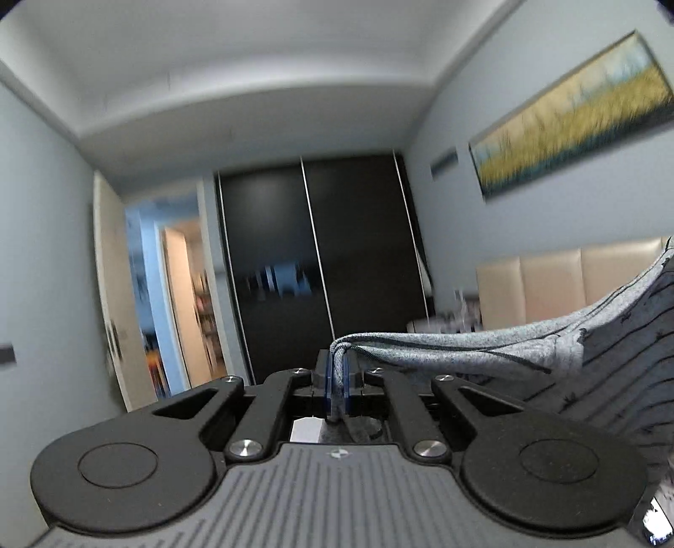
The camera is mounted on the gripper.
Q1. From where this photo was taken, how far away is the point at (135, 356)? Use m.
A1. around 2.014m

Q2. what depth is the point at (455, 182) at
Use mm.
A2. around 2250mm

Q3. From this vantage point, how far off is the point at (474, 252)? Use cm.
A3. around 221.2cm

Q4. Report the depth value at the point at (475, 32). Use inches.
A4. around 52.9in

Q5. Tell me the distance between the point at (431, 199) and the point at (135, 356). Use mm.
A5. around 2808mm

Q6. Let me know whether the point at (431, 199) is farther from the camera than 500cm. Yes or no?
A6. no

